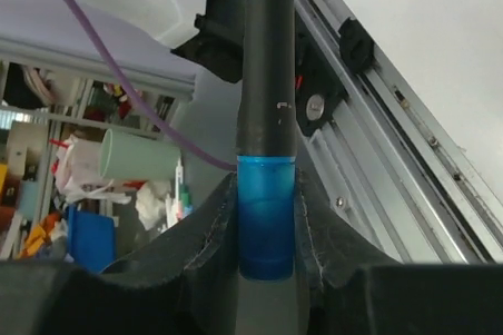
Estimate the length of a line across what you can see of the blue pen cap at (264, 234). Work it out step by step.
Real size ~ 3.2 cm
Opposite edges: (264, 279), (266, 157)
Apparent size = sqrt((266 - 264)**2 + (279 - 157)**2) = 122 px
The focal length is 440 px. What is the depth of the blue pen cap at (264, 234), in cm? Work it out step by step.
Distance = focal length * real size / apparent size = 440 * 3.2 / 122 = 11.5 cm
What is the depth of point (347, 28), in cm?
45.5
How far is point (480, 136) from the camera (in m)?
0.297
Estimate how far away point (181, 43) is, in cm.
40.5
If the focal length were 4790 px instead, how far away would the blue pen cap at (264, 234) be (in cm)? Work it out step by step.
Distance = focal length * real size / apparent size = 4790 * 3.2 / 122 = 125.6 cm
